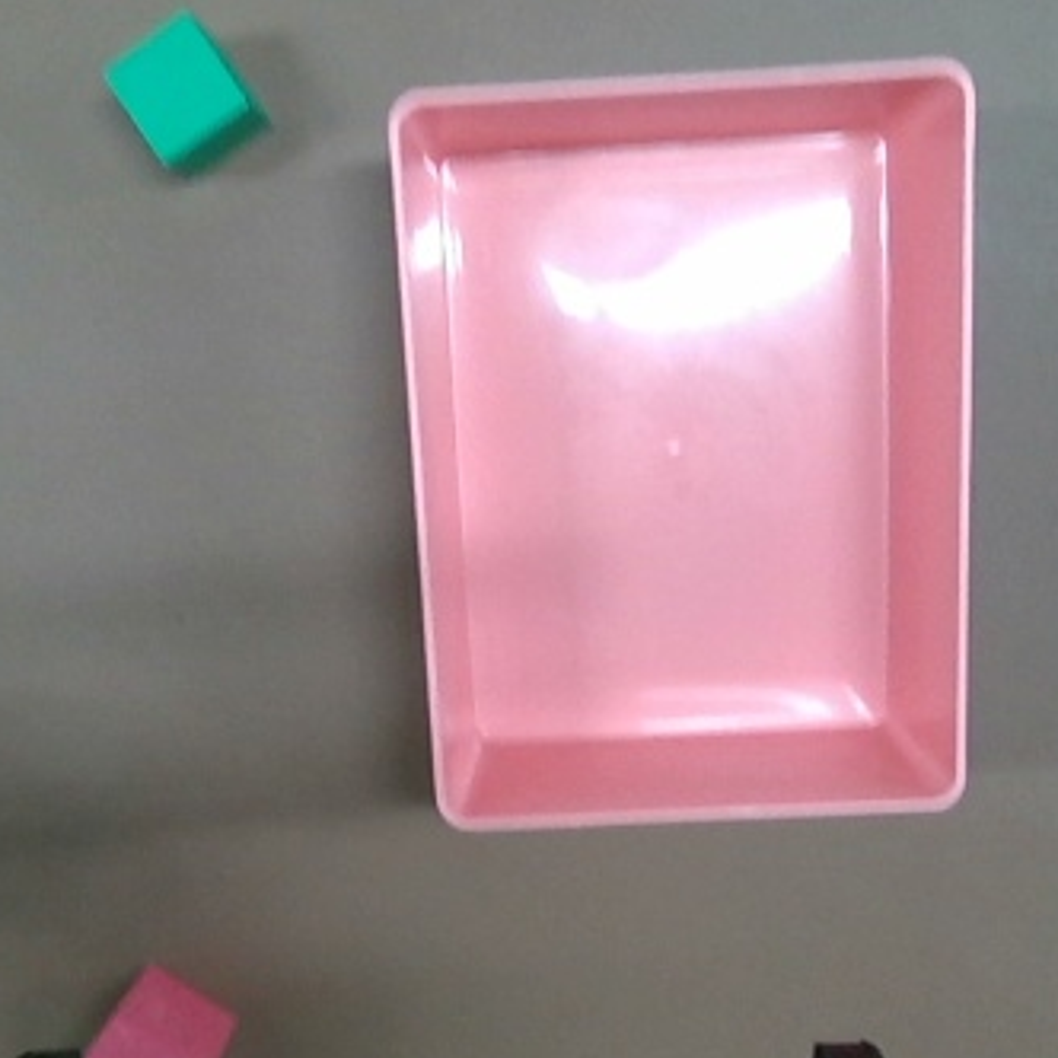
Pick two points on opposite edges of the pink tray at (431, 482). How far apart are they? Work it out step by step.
Physical size ≈ 32.7 cm
Edges: (680, 79), (712, 817)
Size in pixels = √((712 − 680)² + (817 − 79)²) = 739 px
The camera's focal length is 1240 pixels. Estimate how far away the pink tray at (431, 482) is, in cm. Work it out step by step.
Distance from the camera = focal length × physical size / size in pixels = 1240 × 32.7 / 739 = 54.9 cm
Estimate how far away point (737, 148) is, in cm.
59.8
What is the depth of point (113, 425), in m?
0.64
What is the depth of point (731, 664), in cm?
65.4
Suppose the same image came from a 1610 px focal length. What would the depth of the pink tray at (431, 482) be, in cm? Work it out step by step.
Distance from the camera = focal length × physical size / size in pixels = 1610 × 32.7 / 739 = 71.2 cm
